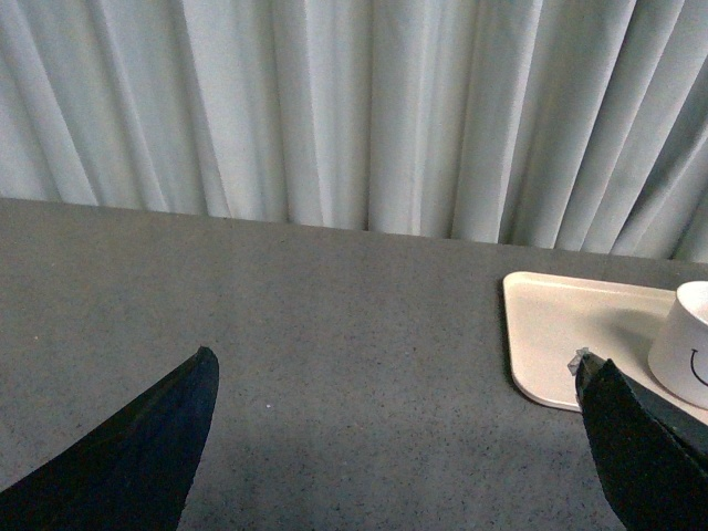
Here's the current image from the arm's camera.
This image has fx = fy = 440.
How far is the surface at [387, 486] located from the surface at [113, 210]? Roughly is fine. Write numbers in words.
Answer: Seventy centimetres.
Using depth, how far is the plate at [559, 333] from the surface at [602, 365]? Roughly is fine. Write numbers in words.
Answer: Forty-four centimetres.
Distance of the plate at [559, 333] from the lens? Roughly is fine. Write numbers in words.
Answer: Forty-nine centimetres.
